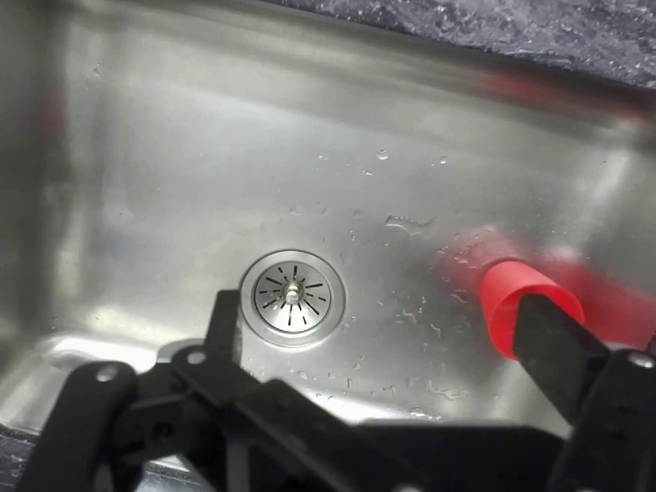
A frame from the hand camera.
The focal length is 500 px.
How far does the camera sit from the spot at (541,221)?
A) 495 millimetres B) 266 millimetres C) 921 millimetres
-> A
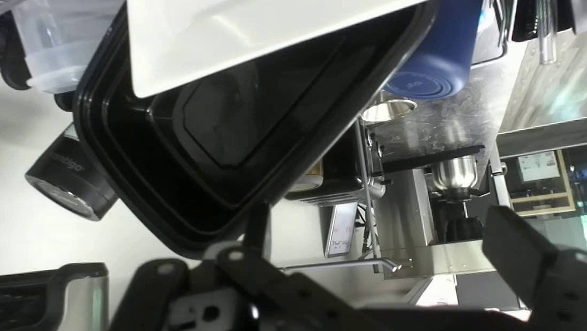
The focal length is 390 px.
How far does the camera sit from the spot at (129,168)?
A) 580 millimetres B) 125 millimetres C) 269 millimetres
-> C
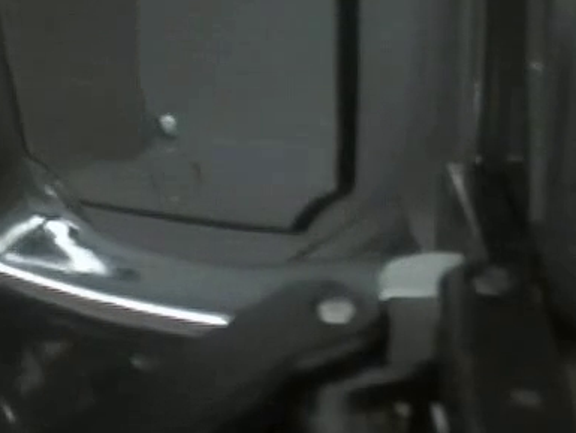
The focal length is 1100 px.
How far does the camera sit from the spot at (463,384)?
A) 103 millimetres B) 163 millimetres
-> A
